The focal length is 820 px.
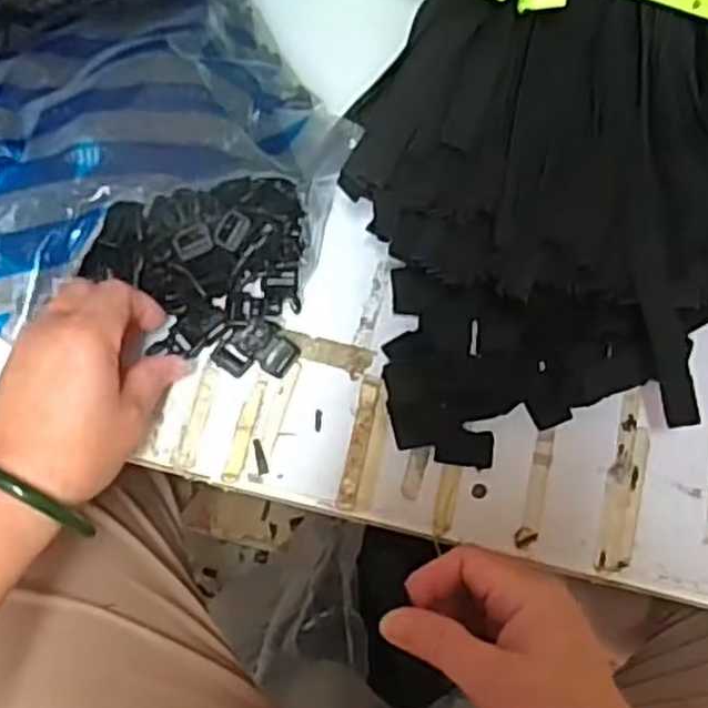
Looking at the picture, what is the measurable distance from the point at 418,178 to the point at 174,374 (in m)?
0.162

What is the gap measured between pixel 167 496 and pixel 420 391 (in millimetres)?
269

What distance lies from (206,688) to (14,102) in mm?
351

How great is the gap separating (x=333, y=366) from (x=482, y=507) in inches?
4.43

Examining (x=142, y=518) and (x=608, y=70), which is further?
(x=142, y=518)

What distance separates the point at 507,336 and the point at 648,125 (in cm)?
12.6

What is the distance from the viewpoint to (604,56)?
40.1cm

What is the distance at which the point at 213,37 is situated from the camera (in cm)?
46.8

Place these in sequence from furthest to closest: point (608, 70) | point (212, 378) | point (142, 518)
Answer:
point (142, 518) → point (212, 378) → point (608, 70)

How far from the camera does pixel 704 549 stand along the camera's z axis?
1.386ft

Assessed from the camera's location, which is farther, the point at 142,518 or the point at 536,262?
the point at 142,518

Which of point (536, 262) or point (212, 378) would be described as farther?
point (212, 378)

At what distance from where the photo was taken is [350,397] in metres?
0.454

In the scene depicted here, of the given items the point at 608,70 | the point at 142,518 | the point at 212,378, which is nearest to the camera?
the point at 608,70

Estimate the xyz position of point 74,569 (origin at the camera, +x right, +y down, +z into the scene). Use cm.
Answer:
(-17.6, 13.9, 51.6)

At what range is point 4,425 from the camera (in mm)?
363

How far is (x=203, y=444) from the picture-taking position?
1.465ft

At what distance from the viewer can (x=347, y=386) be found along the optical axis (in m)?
0.456

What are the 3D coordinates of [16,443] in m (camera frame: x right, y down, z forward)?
(-0.146, 0.041, 0.360)

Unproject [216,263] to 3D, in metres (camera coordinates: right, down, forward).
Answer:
(-0.075, -0.047, 0.462)

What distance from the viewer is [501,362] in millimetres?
453

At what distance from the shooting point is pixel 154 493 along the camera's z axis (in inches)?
23.94

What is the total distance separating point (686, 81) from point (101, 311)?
0.976 feet
